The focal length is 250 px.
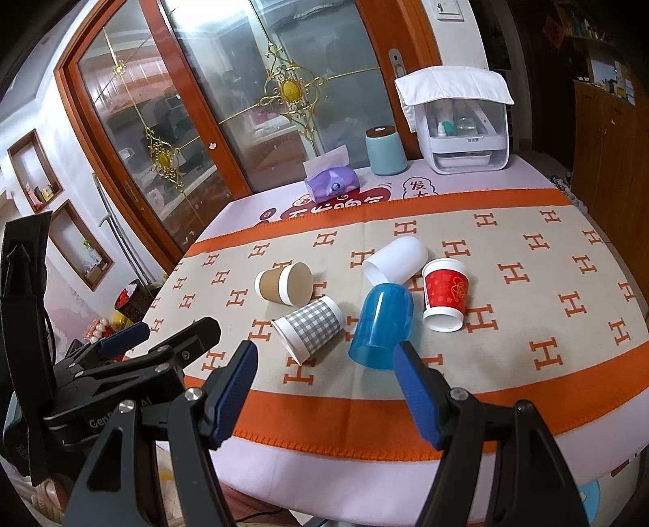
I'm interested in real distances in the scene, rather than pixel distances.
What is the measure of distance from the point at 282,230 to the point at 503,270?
516 mm

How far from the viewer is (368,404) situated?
272 mm

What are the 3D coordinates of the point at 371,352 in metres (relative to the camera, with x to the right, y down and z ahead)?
(0.055, 0.088, 0.285)

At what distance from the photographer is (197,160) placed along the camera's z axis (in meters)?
0.921

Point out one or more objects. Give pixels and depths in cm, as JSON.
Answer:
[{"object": "brown paper cup", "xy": [284, 283], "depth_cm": 38.2}, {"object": "white cup", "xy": [395, 260], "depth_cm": 35.4}, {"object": "grey checked cup", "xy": [310, 329], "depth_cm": 31.3}, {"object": "blue plastic cup", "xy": [382, 326], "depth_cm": 28.7}, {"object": "red paper cup", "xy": [445, 294], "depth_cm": 27.9}]

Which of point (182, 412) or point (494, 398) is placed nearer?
point (182, 412)

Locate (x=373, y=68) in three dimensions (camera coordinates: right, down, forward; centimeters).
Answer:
(14.9, -65.1, 55.0)

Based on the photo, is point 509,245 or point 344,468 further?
point 509,245

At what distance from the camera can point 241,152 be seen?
82.6 cm

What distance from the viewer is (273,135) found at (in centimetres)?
76.8

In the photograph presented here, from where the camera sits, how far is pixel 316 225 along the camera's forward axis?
1.944 feet

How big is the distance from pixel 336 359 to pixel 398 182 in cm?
51.4

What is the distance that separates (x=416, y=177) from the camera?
0.623m

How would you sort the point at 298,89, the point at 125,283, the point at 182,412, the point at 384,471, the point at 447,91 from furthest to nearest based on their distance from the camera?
the point at 125,283
the point at 298,89
the point at 447,91
the point at 384,471
the point at 182,412

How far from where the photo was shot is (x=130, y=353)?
0.486m

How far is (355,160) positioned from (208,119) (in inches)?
22.59

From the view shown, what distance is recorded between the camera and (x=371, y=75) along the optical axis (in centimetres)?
56.8

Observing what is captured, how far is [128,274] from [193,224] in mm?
617
